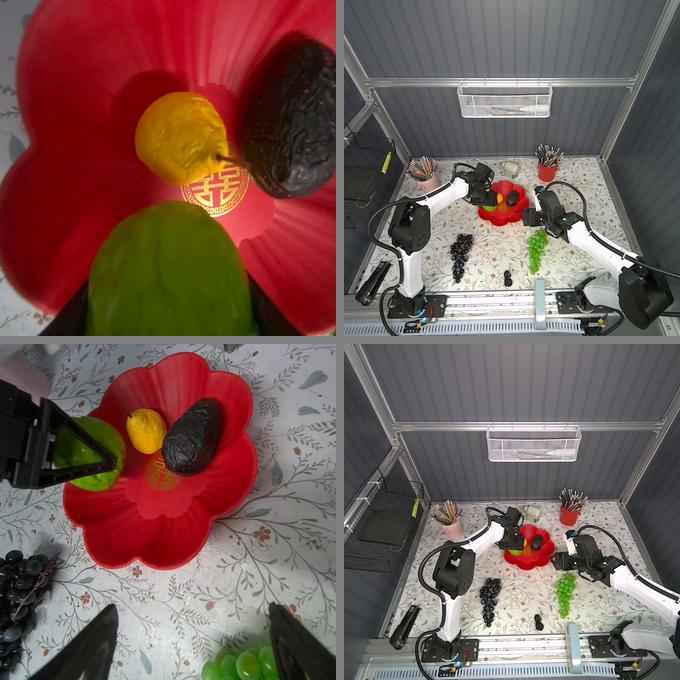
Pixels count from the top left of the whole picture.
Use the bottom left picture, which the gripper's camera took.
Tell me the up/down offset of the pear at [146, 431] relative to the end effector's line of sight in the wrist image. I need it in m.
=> 0.06 meters up
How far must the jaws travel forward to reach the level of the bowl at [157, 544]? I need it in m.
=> 0.11 meters
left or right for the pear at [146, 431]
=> left
